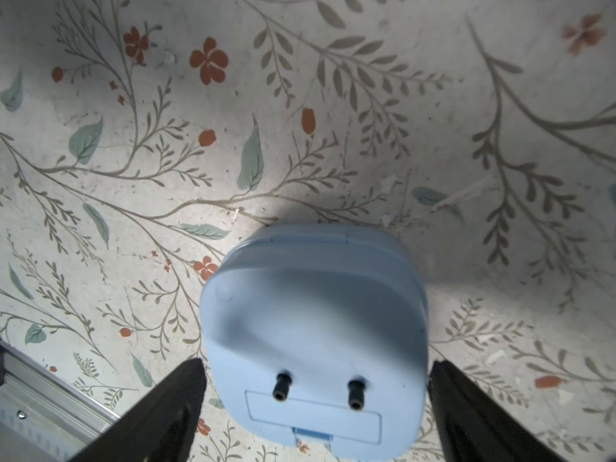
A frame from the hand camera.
Prompt: Can you tell how far the point at (36, 333) is from the camera (cm)? No need to be exact.
Response: Its depth is about 22 centimeters.

Prompt: the depth at the point at (186, 413) (cm)? No need to be exact.
Response: The point at (186, 413) sits about 9 centimeters away.

Prompt: Depth reading at the face-down alarm at (317, 312) (cm)? No need to be exact.
Response: Depth: 9 centimeters.

